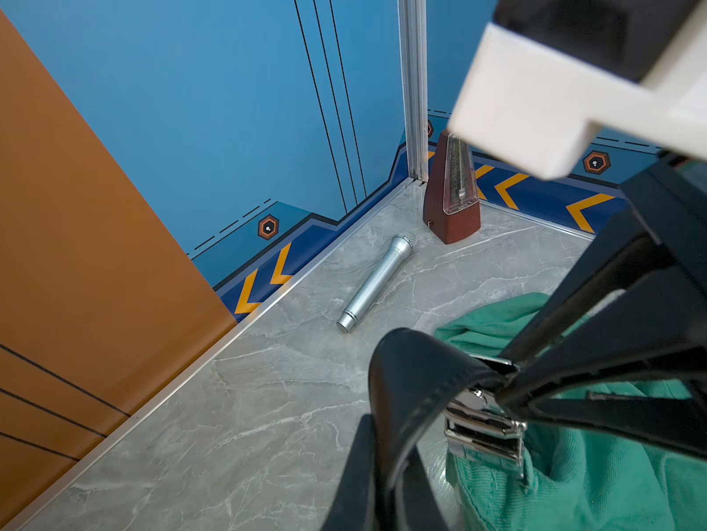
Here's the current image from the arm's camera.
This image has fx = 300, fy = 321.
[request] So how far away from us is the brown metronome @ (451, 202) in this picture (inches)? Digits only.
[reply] 23.3
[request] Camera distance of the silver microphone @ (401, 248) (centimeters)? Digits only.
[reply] 58.6
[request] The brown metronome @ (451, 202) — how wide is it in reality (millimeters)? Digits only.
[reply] 99
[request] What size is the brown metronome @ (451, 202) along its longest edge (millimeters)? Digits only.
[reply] 206
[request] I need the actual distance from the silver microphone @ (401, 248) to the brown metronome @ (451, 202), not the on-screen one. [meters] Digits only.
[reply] 0.132
